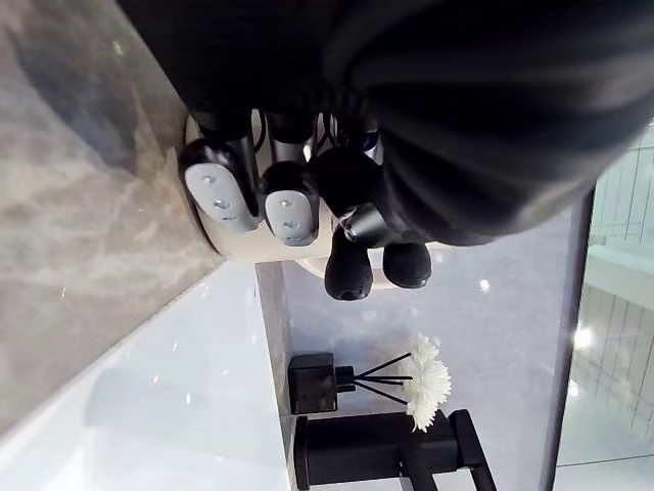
[request] The spot at (126, 335) is how far from the camera?
[reply] 0.066m
[request] Which is the closer of the two, the spot at (212, 48) or the spot at (252, 194)?
[reply] the spot at (212, 48)
[request] The spot at (45, 272): more than 0.1m from the lens or not?
[reply] no
